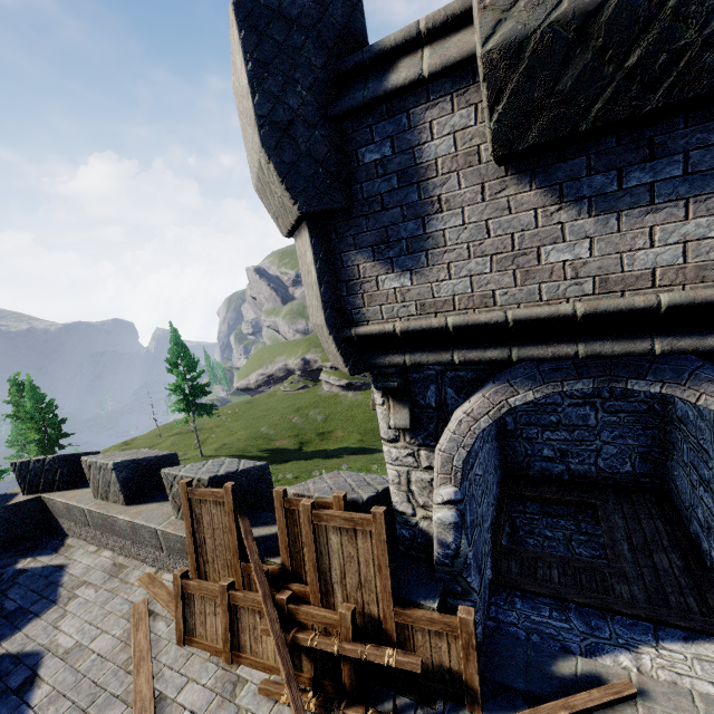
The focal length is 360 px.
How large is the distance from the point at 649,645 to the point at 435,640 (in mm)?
2729

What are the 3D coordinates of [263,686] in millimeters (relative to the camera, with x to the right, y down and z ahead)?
(-1183, 4188, 4535)

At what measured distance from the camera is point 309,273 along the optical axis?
13.4 feet

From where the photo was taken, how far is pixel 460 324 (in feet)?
11.0

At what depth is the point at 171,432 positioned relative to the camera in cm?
5506

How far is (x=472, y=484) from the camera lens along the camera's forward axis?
15.3ft

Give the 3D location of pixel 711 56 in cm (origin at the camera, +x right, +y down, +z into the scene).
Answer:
(204, -173, 205)

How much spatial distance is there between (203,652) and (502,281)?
6.52 m

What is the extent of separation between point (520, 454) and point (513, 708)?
4791 mm

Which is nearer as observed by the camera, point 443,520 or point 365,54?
point 365,54

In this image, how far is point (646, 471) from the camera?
22.9 ft

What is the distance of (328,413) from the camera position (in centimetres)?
5238

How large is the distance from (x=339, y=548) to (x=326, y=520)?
1.30ft

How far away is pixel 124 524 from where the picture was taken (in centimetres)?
735

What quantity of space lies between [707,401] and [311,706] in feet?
17.3

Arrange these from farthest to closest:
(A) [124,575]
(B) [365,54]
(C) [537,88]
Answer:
(A) [124,575] → (B) [365,54] → (C) [537,88]

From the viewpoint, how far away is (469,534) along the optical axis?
14.3 feet

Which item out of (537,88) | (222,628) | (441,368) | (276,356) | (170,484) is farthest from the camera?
(276,356)

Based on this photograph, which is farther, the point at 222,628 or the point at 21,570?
the point at 21,570

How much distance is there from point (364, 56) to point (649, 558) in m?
7.72

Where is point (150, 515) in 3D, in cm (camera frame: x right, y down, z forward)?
(-420, 323, 724)

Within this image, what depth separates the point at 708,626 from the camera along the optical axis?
4441mm

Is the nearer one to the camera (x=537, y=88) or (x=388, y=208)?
(x=537, y=88)
